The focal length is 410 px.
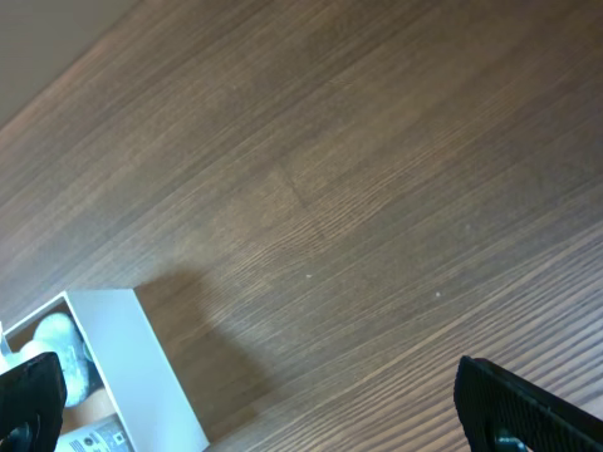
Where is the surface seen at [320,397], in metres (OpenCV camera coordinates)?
(0.018, 0.163, 0.391)

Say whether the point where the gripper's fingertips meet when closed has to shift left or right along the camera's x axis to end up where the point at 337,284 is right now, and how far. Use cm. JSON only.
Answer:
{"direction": "right", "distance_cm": 4.1}

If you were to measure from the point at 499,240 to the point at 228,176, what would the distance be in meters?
0.272

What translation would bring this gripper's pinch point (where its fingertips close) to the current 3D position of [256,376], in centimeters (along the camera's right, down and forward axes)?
(-3.8, 11.5, 31.0)

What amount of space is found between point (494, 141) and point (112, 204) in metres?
0.410

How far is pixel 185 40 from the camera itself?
47.2 centimetres

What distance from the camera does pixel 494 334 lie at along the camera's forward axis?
370 mm

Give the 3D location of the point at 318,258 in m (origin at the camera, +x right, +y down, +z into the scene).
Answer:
(0.016, 0.032, 0.408)

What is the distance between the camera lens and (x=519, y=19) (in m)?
0.402

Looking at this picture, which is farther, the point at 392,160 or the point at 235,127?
the point at 235,127

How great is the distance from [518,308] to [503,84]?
0.207 metres

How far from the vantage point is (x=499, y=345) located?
36.8 cm

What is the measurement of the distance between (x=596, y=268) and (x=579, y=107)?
143mm

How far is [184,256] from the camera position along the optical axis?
0.436 meters

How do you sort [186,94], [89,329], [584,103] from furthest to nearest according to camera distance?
1. [186,94]
2. [584,103]
3. [89,329]

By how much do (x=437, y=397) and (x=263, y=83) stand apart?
14.06 inches

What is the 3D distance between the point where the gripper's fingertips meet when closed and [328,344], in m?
0.313

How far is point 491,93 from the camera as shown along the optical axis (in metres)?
0.397

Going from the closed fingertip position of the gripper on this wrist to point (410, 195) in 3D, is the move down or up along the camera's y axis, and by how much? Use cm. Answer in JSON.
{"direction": "up", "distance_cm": 6.4}

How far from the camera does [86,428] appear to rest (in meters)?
0.324

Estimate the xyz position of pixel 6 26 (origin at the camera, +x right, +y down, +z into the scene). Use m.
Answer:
(-0.322, -0.218, 0.417)

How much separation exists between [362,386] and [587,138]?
0.299 m

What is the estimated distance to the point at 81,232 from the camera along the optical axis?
1.528 feet

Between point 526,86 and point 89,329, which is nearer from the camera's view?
point 89,329

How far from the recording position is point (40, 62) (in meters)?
0.473

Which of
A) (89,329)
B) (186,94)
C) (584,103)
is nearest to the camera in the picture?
(89,329)

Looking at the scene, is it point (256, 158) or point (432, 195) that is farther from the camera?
point (256, 158)
